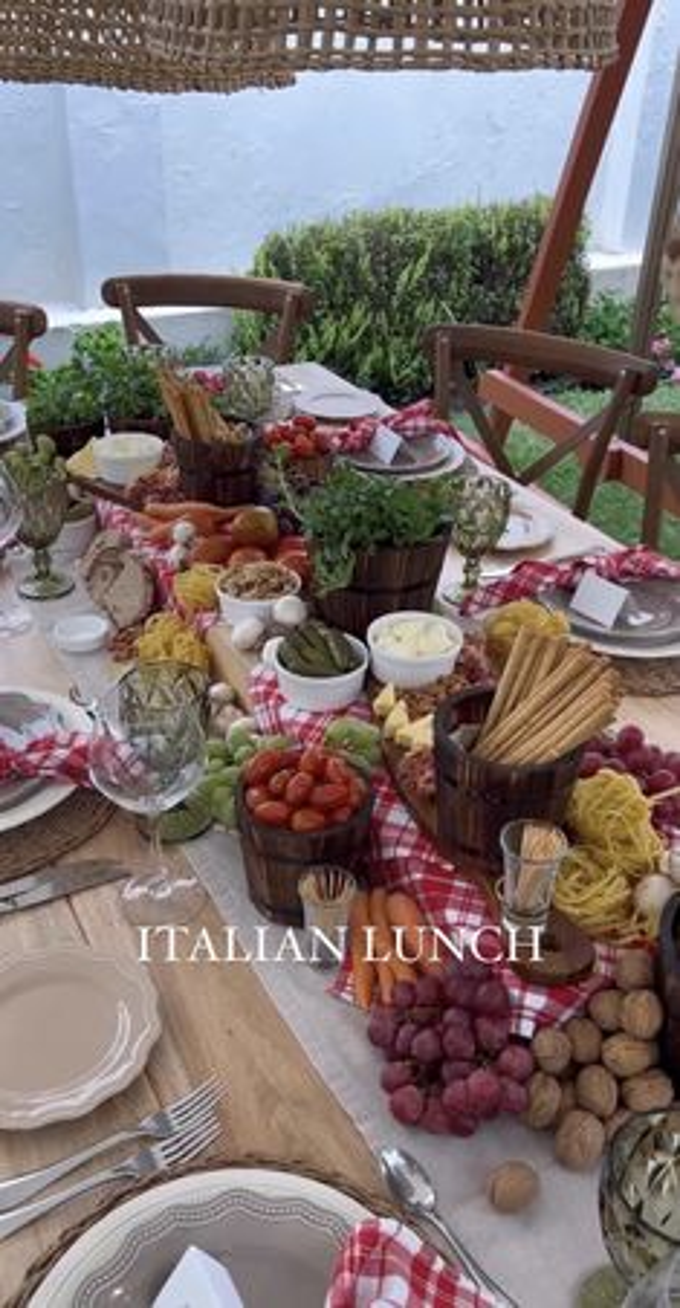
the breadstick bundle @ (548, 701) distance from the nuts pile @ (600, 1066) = 0.29 meters
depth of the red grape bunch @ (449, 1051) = 1.23 meters
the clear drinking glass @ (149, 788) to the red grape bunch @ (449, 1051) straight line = 0.33 meters
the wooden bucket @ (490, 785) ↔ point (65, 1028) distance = 0.36 meters
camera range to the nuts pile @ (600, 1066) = 1.24 meters
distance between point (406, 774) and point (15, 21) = 0.70 meters
